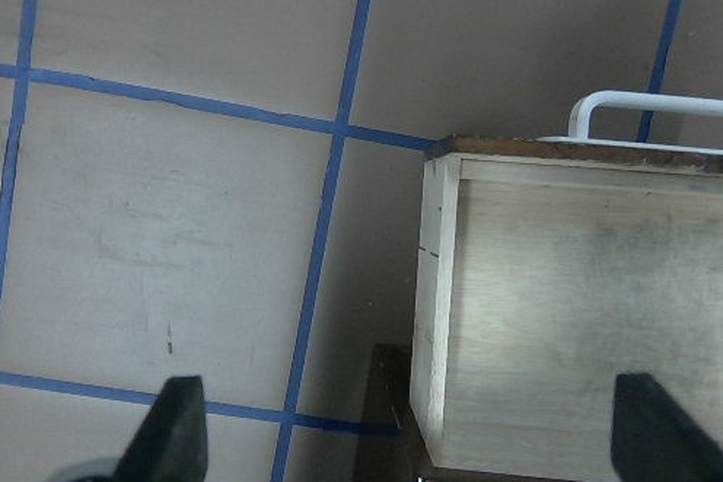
**image from the wrist: is it up or down to get on the handle at [605, 99]**
up

**What's the remaining forward stroke to the handle at [605, 99]? Use meters.**
0.247

**For alignment with the handle at [605, 99], would you move the gripper left or right?**
right

